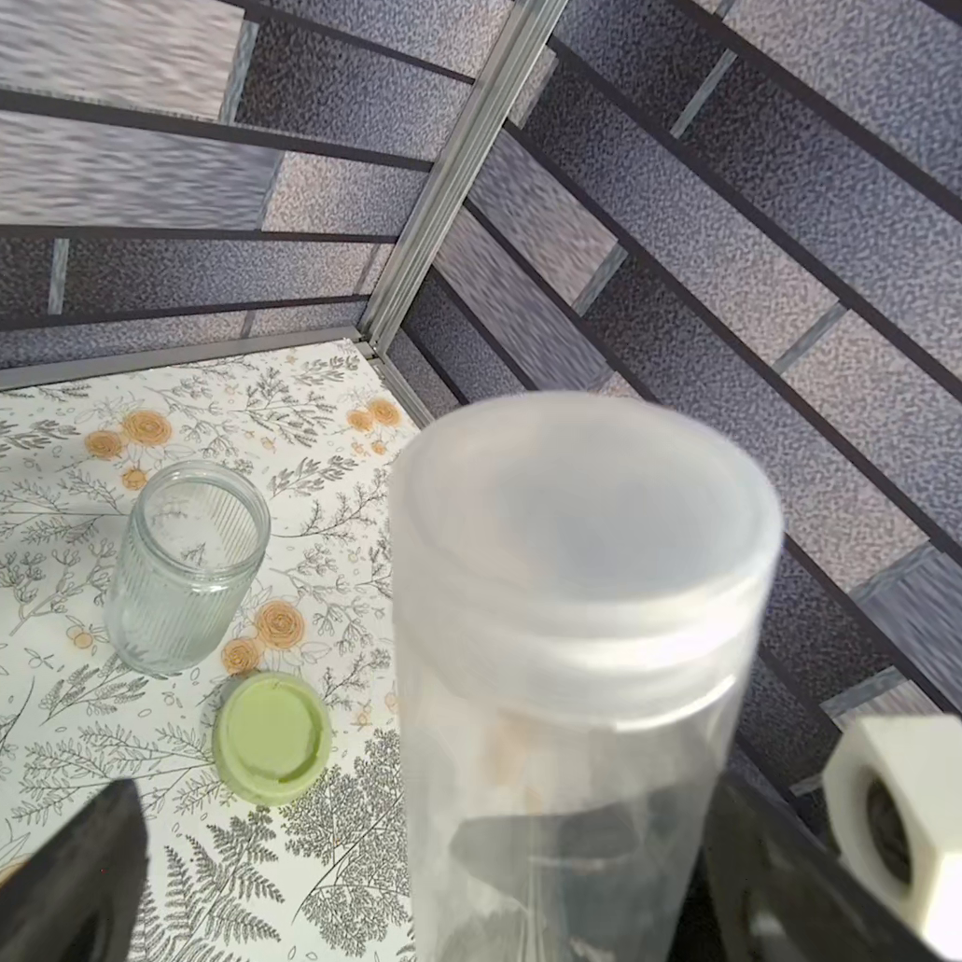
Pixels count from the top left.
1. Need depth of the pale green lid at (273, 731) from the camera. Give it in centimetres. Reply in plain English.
The depth of the pale green lid at (273, 731) is 43.1 centimetres.
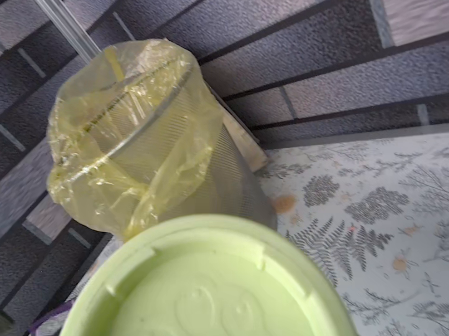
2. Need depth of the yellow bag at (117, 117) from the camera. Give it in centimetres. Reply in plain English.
The depth of the yellow bag at (117, 117) is 50.6 centimetres.
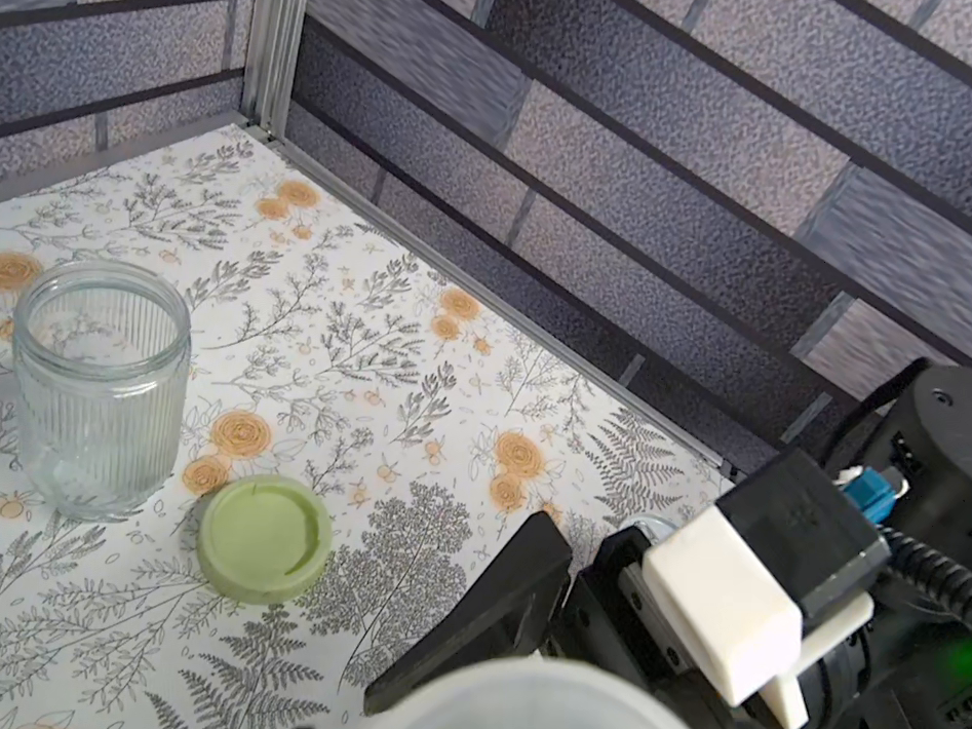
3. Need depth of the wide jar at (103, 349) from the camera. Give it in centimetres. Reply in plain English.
The depth of the wide jar at (103, 349) is 34.9 centimetres.
